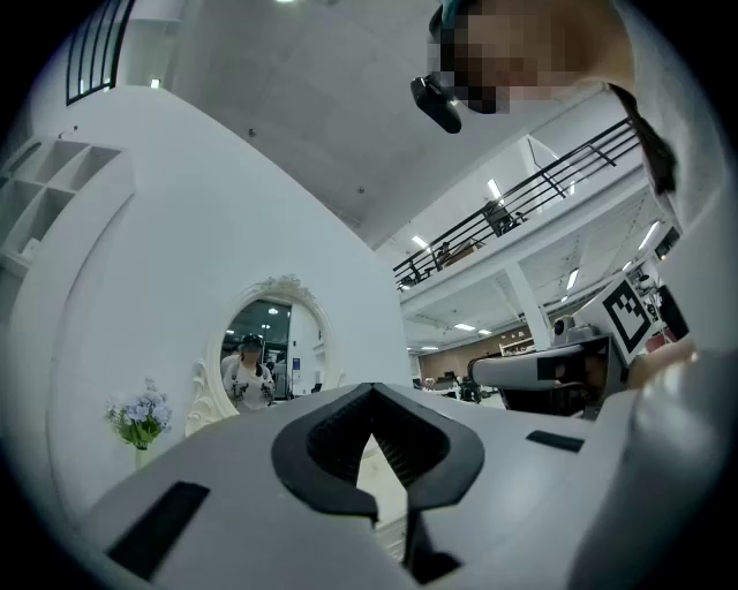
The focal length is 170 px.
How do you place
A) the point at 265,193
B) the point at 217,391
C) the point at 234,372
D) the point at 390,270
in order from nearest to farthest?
the point at 217,391, the point at 234,372, the point at 265,193, the point at 390,270

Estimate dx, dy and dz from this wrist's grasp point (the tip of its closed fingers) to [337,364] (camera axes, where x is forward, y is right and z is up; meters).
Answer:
(0.671, -0.159, -0.266)

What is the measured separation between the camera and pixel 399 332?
1245mm

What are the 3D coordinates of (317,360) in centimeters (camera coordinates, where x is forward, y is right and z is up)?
(81.4, -25.6, -31.3)

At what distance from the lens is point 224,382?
0.495 m

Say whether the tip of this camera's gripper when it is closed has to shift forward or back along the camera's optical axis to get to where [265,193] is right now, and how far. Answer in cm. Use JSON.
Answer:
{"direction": "forward", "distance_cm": 85.5}

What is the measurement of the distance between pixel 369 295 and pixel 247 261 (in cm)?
76.9

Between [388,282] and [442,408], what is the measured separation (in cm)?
138.7

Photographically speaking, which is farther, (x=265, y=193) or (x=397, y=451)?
(x=265, y=193)

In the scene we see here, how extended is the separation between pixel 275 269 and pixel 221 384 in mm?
560

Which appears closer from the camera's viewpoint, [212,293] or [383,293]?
[212,293]

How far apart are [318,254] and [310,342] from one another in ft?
1.785

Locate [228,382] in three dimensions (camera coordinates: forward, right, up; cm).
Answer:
(51.1, -52.9, -32.1)

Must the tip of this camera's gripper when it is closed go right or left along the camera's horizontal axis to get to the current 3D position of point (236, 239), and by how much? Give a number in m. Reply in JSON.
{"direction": "left", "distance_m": 0.667}

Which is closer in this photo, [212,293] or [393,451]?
[393,451]

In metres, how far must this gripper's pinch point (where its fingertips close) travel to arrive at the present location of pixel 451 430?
0.062

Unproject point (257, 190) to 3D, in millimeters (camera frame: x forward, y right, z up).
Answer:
(926, -736, 705)

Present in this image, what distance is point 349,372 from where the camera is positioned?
80.6 cm

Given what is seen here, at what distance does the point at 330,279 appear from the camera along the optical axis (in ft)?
3.318

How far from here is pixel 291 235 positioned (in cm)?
96.1

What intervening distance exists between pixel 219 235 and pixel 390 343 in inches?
45.33

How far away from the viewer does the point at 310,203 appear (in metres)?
1.236

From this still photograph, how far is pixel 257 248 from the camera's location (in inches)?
30.68

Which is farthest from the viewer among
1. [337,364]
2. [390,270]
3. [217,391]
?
[390,270]

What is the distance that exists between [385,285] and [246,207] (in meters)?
1.112

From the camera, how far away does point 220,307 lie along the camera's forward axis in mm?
568

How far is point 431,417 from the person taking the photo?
6.4 cm
